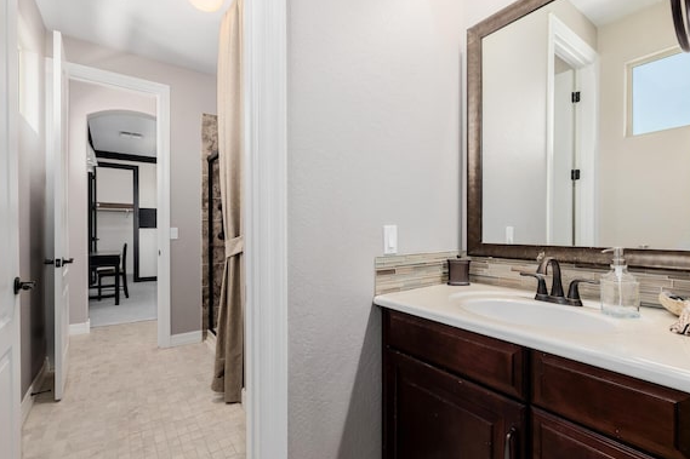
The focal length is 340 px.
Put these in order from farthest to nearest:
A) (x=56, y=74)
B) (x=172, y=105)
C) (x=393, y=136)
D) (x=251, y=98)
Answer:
(x=172, y=105) > (x=56, y=74) > (x=393, y=136) > (x=251, y=98)

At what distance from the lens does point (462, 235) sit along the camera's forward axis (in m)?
1.64

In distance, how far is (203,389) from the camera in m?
2.36

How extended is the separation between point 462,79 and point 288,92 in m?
0.95

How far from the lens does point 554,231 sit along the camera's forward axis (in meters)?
1.33

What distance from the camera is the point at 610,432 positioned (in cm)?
70

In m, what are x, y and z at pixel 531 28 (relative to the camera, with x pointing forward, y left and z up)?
(1.41, -0.79, 0.85)

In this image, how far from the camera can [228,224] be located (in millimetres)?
2091

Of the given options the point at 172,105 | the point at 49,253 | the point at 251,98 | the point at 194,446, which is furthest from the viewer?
the point at 172,105

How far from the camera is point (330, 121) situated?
1.22 metres

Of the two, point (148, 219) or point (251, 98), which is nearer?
point (251, 98)

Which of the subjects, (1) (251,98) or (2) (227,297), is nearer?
(1) (251,98)

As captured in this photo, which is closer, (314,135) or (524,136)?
(314,135)

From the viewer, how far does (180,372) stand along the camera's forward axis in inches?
104

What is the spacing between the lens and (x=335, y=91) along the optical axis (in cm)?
123

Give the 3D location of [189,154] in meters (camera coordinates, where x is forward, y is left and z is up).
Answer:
(3.33, 1.51, 0.73)

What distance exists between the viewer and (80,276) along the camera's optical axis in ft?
11.8

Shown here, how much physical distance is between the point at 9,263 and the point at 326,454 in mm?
1294

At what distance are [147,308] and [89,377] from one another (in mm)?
2448

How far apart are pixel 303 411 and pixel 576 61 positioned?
1.65m

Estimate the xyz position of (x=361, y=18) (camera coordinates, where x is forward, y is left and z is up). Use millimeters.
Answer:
(1290, -66, 800)

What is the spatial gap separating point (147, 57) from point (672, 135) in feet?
12.2

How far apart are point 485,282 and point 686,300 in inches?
27.5
